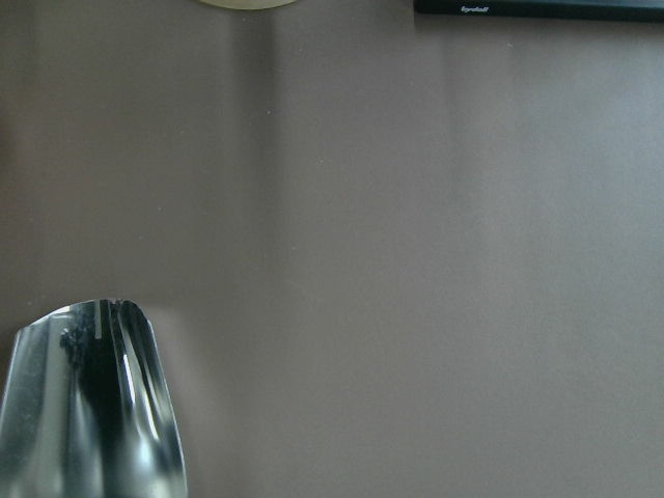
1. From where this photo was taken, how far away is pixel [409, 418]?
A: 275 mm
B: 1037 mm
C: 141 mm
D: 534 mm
A: 275 mm
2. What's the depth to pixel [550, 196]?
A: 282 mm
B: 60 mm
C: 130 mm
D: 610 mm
A: 282 mm
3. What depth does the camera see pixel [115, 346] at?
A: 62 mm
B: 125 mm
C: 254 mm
C: 254 mm
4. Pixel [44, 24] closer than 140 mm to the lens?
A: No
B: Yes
A: No
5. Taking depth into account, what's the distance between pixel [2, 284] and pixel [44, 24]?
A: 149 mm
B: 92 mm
A: 149 mm
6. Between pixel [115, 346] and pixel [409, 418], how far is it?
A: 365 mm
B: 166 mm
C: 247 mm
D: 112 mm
B: 166 mm
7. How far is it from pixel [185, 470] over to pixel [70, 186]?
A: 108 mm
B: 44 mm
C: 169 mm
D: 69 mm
C: 169 mm
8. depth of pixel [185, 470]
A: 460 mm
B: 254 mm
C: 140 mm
B: 254 mm
